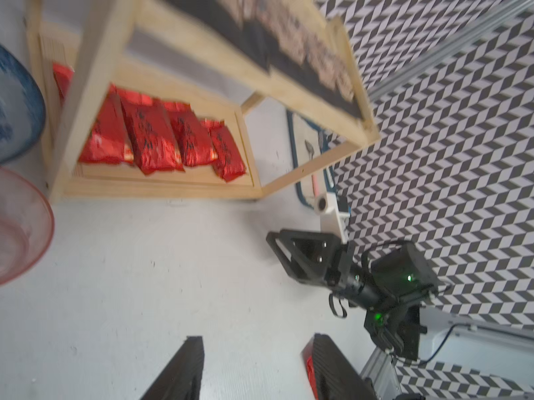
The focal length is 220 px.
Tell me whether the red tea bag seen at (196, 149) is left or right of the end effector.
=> Hmm, left.
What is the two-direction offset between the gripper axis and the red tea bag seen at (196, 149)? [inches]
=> Go 3 in left and 1 in up.
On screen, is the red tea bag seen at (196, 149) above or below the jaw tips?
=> In the image, the red tea bag seen at (196, 149) is above the jaw tips.
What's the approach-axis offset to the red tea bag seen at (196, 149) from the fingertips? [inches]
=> 10 in forward.
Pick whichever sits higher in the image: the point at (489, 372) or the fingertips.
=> In the image, the fingertips appear higher than the point at (489, 372).
